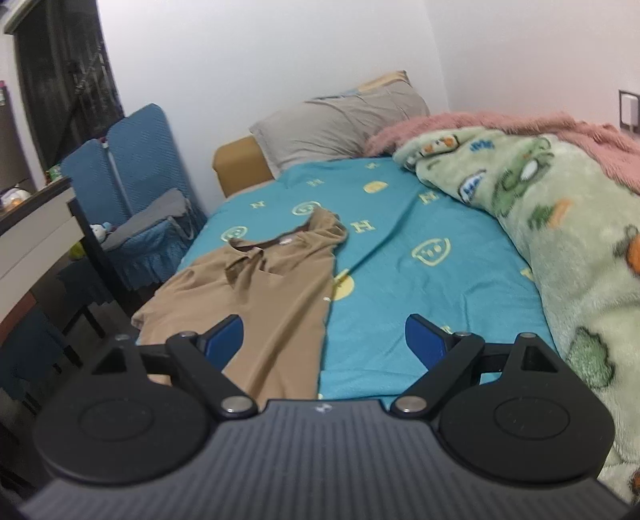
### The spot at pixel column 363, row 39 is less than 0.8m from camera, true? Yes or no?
No.

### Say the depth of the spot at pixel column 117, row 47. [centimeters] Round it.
Maybe 94cm.

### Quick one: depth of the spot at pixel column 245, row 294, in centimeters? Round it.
Around 46cm.

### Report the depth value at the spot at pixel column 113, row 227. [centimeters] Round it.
About 124cm from the camera.

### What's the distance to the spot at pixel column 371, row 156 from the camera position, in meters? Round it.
That's 1.01m.

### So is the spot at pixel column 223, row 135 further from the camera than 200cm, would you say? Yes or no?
No.

